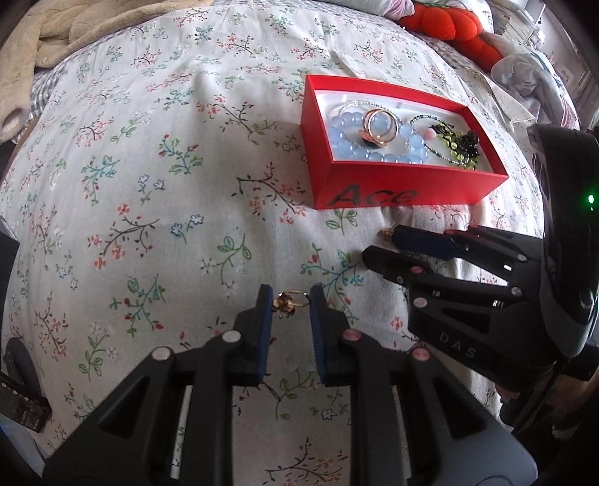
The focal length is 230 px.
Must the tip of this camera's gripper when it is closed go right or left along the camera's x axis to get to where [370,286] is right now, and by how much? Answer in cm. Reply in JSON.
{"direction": "right", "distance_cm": 5.6}

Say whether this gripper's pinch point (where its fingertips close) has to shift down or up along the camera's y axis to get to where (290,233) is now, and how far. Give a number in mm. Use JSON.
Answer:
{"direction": "up", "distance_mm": 36}

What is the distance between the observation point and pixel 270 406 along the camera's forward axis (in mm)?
108

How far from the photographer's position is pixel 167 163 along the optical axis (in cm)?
16.0

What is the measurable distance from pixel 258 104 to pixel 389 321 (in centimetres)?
21.6

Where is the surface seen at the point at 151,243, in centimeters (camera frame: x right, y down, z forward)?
(-9.2, 0.6, 13.5)

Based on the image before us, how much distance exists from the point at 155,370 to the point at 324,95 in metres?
0.198

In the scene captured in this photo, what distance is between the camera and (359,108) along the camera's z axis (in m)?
0.163

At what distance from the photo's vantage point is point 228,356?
0.226 ft

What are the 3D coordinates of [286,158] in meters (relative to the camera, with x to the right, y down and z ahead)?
(-0.002, -0.061, 0.176)

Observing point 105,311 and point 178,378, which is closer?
point 178,378

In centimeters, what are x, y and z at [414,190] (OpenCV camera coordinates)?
(9.2, -3.3, 15.0)

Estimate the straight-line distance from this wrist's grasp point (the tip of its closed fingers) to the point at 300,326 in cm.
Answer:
2.2

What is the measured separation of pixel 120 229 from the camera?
0.436ft

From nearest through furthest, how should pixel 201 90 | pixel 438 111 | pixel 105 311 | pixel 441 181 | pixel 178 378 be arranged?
1. pixel 178 378
2. pixel 105 311
3. pixel 441 181
4. pixel 438 111
5. pixel 201 90

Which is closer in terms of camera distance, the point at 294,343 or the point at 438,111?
the point at 294,343

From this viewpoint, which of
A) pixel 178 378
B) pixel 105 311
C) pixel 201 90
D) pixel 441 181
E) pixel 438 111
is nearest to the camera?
pixel 178 378

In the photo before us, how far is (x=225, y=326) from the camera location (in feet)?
0.417

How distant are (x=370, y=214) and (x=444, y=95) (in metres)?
0.345

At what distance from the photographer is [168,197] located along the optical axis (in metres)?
0.149

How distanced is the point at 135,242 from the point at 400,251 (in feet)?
0.635

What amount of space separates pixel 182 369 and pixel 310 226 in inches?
4.64

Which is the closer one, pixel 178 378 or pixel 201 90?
pixel 178 378

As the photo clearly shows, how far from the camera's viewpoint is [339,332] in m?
0.082

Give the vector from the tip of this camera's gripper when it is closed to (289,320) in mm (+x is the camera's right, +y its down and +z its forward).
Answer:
(1, 17, 3)

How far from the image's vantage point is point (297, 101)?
203 millimetres
